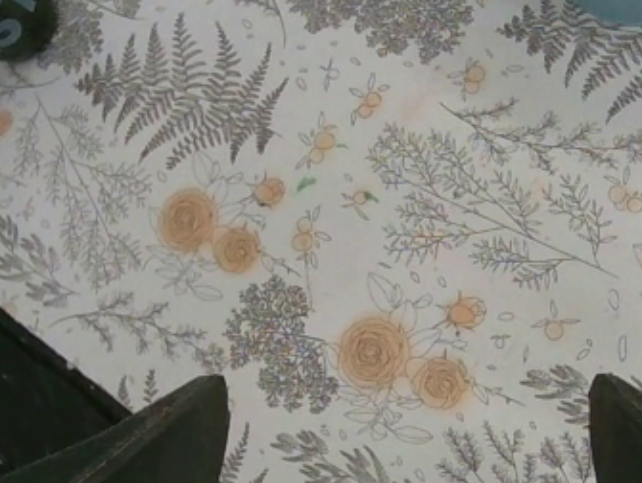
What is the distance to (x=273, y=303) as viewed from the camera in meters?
0.436

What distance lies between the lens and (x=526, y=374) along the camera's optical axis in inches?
14.55

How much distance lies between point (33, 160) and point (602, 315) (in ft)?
1.260

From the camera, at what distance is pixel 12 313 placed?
1.674 feet

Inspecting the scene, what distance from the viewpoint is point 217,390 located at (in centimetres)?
14.3

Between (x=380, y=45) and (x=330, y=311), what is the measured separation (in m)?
0.159

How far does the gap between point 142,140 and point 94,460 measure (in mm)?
420

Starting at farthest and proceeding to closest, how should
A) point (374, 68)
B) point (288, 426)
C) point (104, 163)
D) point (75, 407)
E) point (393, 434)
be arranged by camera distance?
point (104, 163) → point (75, 407) → point (374, 68) → point (288, 426) → point (393, 434)

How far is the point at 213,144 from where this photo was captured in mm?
478

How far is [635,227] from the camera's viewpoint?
0.365 metres

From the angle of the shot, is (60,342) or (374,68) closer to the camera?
(374,68)

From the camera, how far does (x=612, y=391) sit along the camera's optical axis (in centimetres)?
12.6

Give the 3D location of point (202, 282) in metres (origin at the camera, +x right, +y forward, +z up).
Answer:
(-0.069, 0.459, -0.025)

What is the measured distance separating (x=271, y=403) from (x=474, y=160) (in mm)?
175

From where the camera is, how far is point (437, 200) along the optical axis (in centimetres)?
41.1

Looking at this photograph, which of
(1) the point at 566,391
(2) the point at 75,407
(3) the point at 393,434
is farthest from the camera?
(2) the point at 75,407

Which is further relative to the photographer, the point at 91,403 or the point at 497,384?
the point at 91,403

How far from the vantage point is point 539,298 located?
1.234 feet

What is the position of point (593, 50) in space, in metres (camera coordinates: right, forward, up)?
(0.146, 0.395, 0.102)

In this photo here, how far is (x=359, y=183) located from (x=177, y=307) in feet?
0.436

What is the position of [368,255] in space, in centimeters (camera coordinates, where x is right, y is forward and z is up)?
(2.7, 42.0, -0.8)

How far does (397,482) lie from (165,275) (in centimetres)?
19.0

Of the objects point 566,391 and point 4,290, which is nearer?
point 566,391
